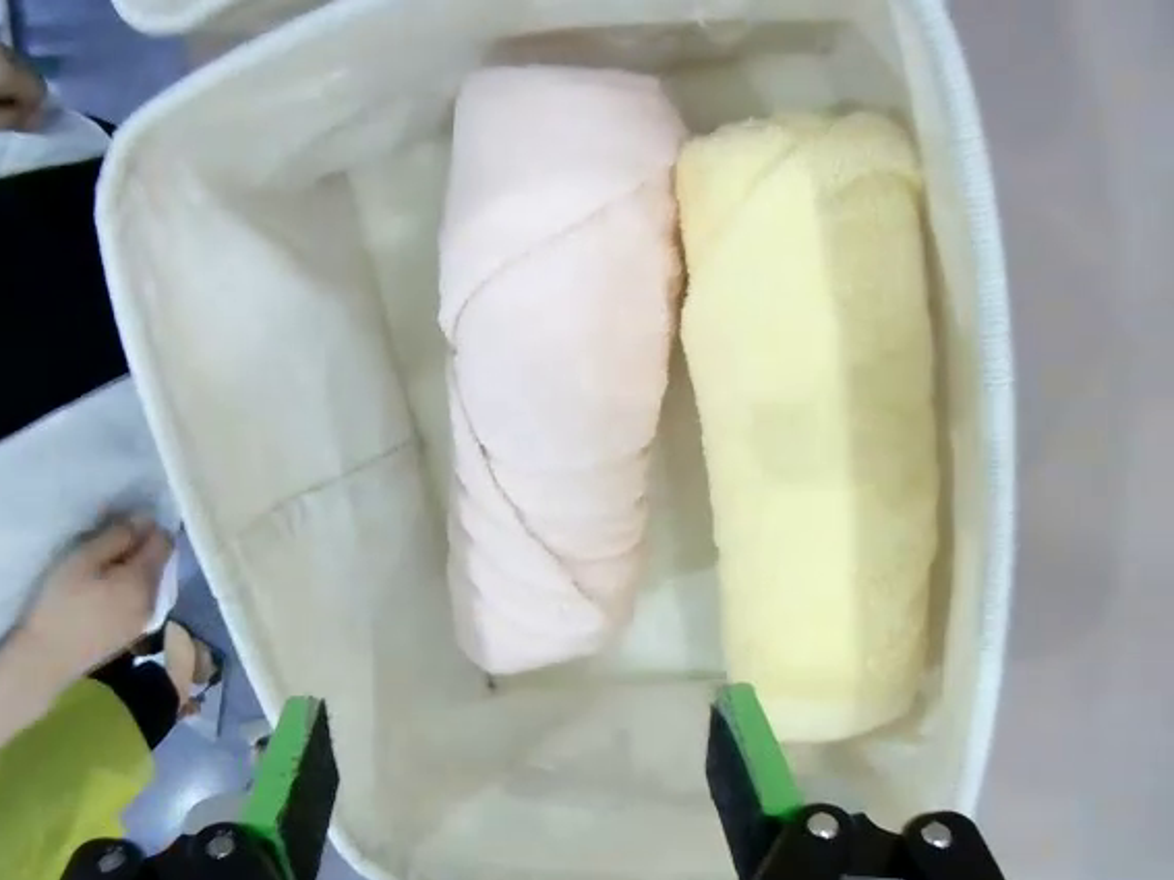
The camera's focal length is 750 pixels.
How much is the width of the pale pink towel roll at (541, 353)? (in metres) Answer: About 0.070 metres.
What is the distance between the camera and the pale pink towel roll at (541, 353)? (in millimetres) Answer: Maybe 228 millimetres.
